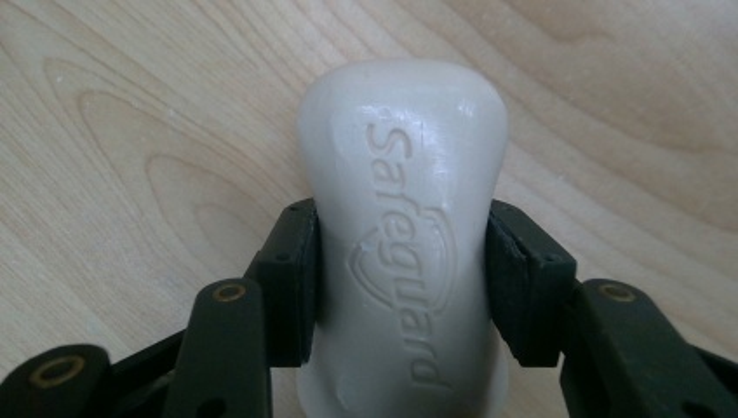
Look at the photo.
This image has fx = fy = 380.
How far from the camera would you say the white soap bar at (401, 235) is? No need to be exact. ~0.07 m
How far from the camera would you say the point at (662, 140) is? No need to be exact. ~0.12 m
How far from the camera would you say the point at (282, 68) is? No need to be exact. ~0.12 m
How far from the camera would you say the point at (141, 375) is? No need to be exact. ~0.06 m
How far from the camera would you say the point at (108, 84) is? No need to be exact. ~0.12 m
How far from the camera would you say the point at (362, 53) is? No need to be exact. ~0.12 m
